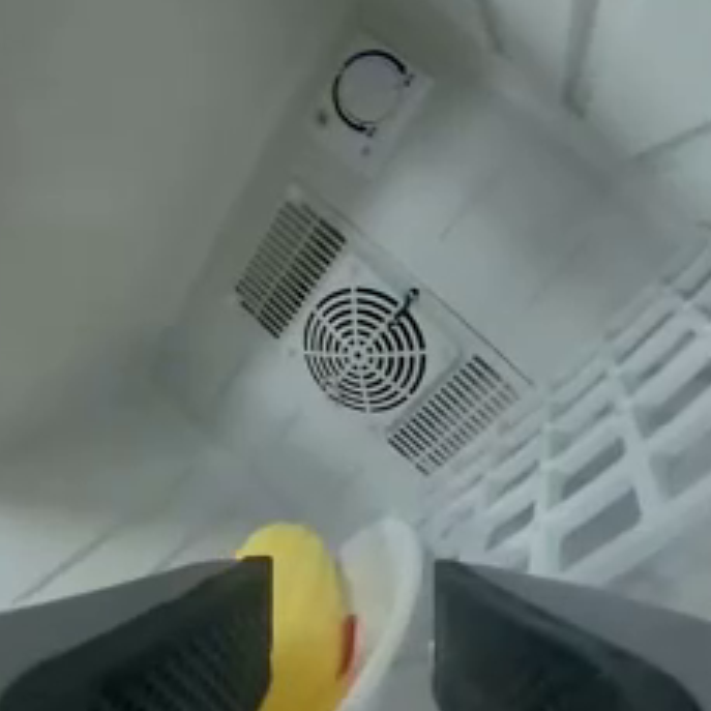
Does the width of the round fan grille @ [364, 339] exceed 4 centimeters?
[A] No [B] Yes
B
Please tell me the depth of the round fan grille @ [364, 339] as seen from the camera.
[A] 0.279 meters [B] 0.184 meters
A
